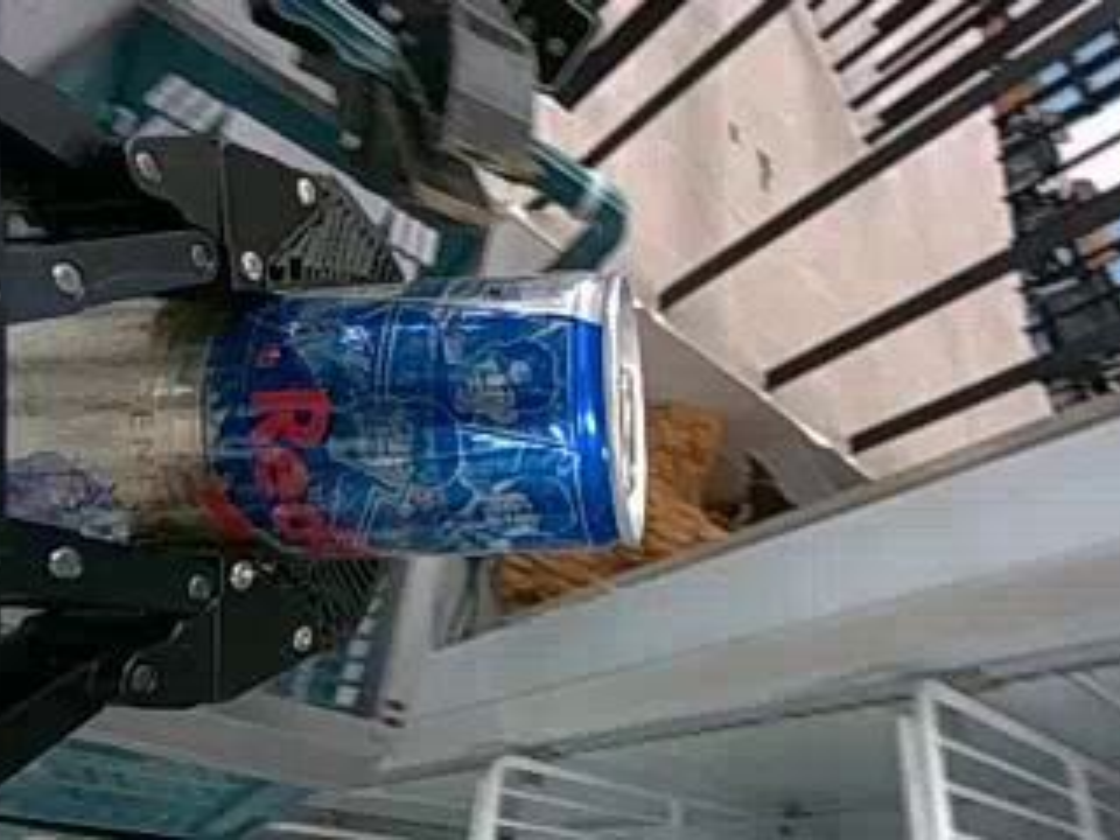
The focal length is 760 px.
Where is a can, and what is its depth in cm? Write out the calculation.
Pixel: (414, 421)
Edges: (318, 300), (330, 552)
Span in the image = sqrt((330 - 318)^2 + (552 - 300)^2) = 252 px
Real span: about 4.6 cm
Distance from the camera = focal length * real span / span in the image = 760 * 4.6 / 252 = 13.9 cm
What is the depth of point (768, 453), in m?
1.302
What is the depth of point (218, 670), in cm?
12.4
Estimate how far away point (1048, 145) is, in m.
4.299
